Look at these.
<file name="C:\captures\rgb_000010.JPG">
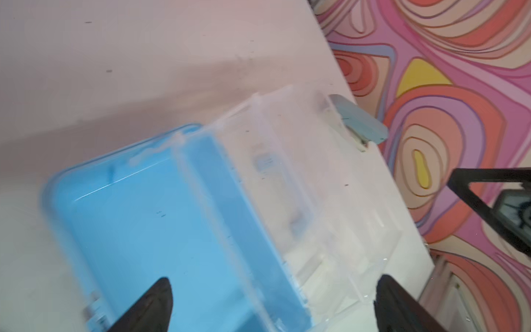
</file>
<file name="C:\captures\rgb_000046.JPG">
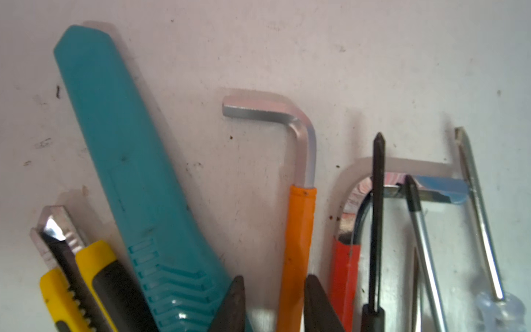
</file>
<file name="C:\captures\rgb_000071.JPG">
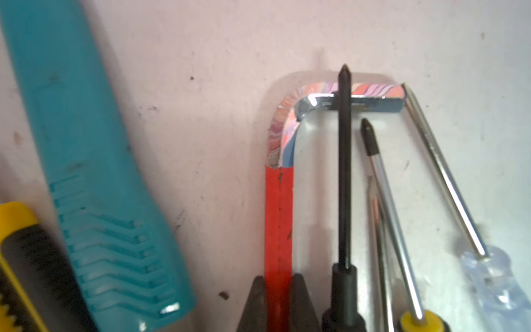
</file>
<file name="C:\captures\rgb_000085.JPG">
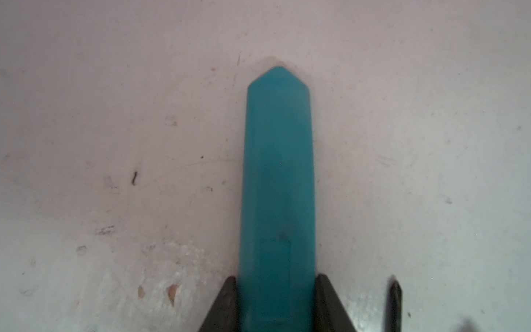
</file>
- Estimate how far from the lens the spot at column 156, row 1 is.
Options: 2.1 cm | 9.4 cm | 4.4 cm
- 9.4 cm
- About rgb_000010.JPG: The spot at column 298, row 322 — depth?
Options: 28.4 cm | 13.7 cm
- 28.4 cm
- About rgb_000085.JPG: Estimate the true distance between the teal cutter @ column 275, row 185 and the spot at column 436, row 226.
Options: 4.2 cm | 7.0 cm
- 7.0 cm
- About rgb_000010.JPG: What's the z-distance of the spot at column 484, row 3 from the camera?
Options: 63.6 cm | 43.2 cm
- 43.2 cm
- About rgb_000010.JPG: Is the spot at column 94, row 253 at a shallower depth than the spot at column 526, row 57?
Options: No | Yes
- Yes
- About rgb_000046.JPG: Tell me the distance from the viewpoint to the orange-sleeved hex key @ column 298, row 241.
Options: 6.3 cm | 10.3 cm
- 10.3 cm
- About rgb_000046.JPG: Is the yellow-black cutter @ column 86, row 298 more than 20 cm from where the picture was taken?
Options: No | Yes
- No
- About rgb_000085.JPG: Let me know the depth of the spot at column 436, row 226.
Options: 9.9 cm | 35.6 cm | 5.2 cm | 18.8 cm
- 9.9 cm
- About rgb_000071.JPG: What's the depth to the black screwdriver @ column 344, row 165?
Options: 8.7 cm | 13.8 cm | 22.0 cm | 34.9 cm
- 8.7 cm
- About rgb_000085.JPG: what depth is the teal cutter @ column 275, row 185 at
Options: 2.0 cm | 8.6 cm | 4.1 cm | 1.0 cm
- 8.6 cm
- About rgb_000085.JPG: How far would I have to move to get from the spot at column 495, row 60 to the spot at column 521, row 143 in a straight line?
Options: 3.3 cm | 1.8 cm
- 3.3 cm
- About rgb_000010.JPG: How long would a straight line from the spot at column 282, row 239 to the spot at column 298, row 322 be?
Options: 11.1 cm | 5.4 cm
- 11.1 cm
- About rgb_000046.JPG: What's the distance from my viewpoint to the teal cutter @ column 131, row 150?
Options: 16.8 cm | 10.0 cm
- 10.0 cm
